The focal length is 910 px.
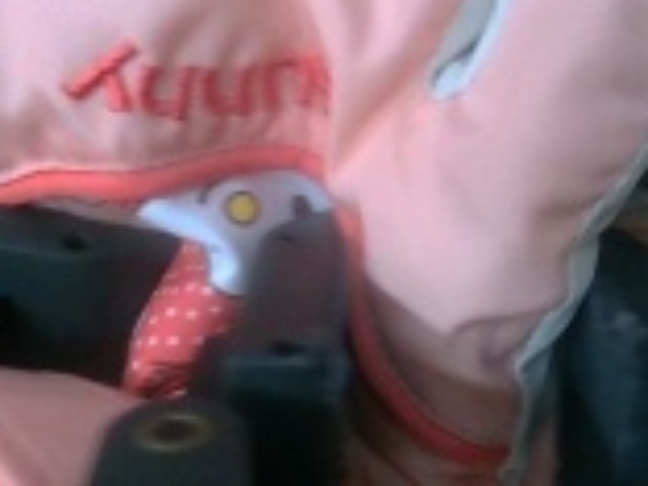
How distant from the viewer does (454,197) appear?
8.1 cm

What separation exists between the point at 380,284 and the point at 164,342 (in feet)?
0.085

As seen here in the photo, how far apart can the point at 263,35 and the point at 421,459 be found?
44 mm

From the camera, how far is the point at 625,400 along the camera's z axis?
7.1 cm

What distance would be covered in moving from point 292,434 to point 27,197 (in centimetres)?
4.4

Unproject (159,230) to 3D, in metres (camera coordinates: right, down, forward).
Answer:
(-0.017, -0.001, 0.097)

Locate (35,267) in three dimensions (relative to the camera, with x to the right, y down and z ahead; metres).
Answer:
(-0.028, 0.002, 0.089)

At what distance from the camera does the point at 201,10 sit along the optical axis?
8.7 centimetres

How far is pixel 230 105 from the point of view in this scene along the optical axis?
0.302 feet

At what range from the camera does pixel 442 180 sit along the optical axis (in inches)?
3.21

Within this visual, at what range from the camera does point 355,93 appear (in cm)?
8.7

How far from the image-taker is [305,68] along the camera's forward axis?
9.1cm

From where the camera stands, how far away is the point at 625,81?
7.5cm

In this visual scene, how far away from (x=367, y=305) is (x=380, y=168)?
0.013 metres

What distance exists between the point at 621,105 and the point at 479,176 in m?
0.013

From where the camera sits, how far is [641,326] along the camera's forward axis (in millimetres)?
74

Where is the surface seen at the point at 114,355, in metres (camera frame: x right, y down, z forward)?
(-0.022, 0.012, 0.098)
